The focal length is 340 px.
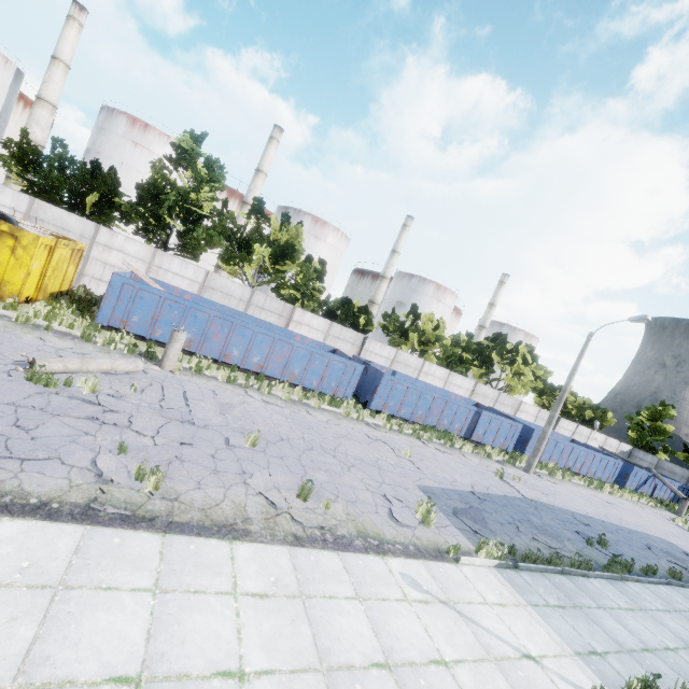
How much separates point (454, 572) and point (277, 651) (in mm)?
4576

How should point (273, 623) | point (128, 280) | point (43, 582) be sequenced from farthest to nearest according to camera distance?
point (128, 280) → point (273, 623) → point (43, 582)

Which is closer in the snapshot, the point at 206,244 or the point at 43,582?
the point at 43,582

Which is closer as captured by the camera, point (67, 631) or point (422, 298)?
point (67, 631)

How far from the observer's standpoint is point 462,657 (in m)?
5.16

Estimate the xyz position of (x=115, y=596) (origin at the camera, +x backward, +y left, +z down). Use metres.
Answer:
(-3.97, 2.64, 2.91)

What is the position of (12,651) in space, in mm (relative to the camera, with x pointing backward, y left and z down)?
(-3135, 3022, 2797)

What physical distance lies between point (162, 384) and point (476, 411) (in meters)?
18.0

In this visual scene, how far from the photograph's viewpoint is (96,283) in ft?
62.4

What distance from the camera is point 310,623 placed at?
4664 millimetres

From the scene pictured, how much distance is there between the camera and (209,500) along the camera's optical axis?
629 centimetres

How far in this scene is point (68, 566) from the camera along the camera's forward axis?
408 centimetres

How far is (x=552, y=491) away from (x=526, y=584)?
12.6m

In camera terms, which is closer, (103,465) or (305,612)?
(305,612)

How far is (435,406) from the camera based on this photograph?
20.4 m

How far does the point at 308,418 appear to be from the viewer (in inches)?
528

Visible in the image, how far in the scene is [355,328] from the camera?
29031mm

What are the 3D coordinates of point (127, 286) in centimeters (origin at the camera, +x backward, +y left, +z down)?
(-1360, 856, -227)

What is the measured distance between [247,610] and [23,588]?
96.7 inches

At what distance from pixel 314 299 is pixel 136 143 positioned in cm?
3247

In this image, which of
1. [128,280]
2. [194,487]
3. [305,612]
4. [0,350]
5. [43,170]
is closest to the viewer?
[305,612]

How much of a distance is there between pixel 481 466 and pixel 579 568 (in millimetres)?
7585

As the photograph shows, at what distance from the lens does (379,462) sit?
11852mm
